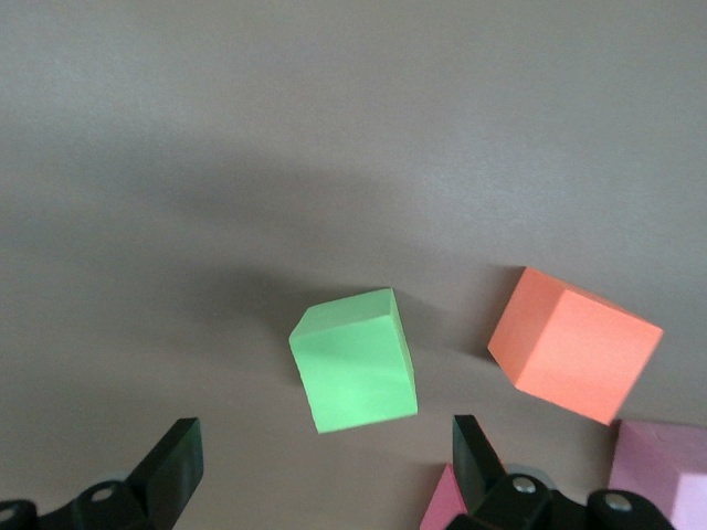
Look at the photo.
### How far is the orange block @ (574, 343) to the point at (103, 463)? No need to be exact. Don't use digits.
Three hundred thirty-seven millimetres

### Depth-wise, which is further back, the point at (482, 336) or the orange block @ (574, 343)?
The point at (482, 336)

### What distance is the point at (565, 274) from the camera at? No need to be exact. Don't use digits.
Two hundred eighty-one millimetres

### In this picture, how far from the camera is the point at (587, 236)? No need to be exact. Don't use digits.
Two hundred seventy-six millimetres

### What is the depth value of the point at (639, 379)? No need to be exact. Don't use digits.
Two hundred ninety-three millimetres

